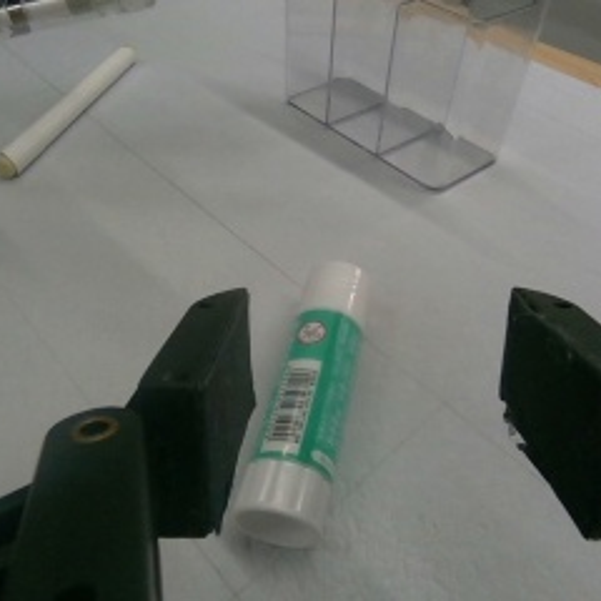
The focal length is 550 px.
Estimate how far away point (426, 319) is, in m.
0.219
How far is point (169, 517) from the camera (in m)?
0.077
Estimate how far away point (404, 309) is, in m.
0.222
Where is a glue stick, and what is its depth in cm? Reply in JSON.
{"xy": [284, 494], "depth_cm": 14.0}
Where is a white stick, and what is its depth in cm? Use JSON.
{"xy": [23, 151], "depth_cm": 26.8}
